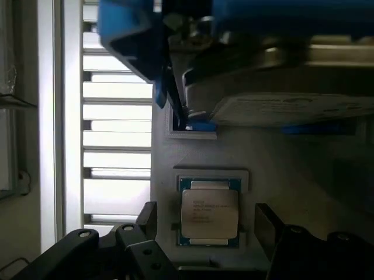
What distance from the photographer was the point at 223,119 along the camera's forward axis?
0.421 feet

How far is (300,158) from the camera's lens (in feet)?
0.593

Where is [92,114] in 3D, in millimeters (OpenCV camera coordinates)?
(-79, -24, 192)

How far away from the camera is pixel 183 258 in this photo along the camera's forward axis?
0.607 feet

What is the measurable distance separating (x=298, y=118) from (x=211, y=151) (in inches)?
3.04

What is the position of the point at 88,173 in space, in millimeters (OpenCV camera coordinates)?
(-84, 27, 197)

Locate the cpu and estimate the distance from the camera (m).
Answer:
(209, 211), 0.171 m

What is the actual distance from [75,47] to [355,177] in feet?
0.769

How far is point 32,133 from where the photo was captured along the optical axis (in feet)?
3.321

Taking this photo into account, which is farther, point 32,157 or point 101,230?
point 32,157

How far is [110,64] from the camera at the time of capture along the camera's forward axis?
189 mm

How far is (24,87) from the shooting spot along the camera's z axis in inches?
38.79

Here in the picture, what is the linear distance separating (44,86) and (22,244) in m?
1.193

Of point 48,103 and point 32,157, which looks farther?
point 32,157

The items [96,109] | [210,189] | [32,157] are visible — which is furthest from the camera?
[32,157]

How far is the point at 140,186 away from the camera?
0.634ft

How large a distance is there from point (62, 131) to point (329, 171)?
0.729 feet

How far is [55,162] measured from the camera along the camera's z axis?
0.632ft
